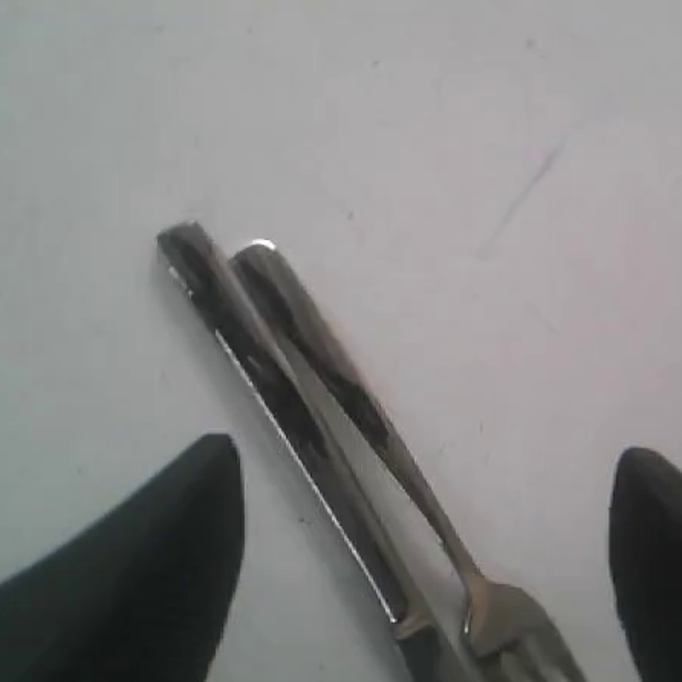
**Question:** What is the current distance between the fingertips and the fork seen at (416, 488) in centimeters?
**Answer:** 7.3 centimetres.

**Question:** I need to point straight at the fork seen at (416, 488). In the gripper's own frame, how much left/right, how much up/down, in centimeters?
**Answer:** 0.9 centimetres left / 3.0 centimetres down.

